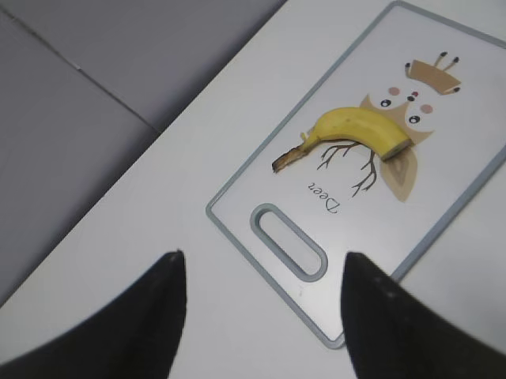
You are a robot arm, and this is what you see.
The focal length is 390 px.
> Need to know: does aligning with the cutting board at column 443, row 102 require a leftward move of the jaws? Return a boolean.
false
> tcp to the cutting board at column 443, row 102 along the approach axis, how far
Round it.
Something like 13 in.
